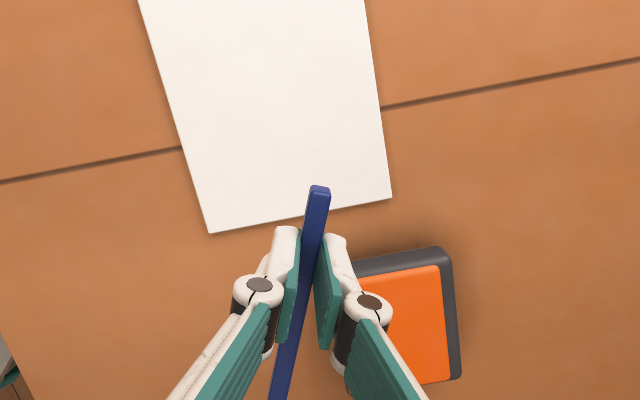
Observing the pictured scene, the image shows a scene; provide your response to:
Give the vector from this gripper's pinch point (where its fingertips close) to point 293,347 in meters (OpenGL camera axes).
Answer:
(-0.007, -0.044, -0.016)

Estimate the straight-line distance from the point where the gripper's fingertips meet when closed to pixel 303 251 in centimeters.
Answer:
0.7

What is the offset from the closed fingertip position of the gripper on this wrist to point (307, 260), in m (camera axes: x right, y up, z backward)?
(0.000, 0.003, -0.002)

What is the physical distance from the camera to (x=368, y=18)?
28.7 centimetres

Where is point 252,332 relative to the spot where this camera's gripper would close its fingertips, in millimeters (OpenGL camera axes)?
(-12, -5, 70)

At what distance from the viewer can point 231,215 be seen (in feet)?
1.069

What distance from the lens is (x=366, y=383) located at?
10.8 centimetres

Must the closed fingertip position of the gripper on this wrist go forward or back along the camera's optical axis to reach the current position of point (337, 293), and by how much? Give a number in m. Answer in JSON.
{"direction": "back", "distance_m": 0.041}

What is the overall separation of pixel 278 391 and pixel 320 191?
11.1 cm

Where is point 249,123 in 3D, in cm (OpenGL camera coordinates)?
(-5.9, 6.4, -30.4)

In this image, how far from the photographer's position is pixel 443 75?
0.301 meters

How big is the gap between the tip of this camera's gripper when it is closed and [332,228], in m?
0.168

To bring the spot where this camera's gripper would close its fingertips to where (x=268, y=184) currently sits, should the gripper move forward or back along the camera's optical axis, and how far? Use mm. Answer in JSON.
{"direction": "forward", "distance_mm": 149}

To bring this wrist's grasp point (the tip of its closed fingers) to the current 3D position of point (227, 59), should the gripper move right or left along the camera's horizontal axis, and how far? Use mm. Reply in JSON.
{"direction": "left", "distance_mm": 67}

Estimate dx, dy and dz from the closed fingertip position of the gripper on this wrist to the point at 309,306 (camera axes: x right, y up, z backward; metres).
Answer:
(-0.004, -0.074, -0.189)

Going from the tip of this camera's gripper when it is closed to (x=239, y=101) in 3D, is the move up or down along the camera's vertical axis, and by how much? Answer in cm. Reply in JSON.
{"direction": "up", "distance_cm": 11.2}

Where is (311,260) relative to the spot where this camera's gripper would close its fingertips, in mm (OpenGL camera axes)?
(2, 3, -2)

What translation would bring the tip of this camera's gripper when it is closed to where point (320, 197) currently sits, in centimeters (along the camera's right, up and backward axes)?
(0.6, 3.2, 0.6)
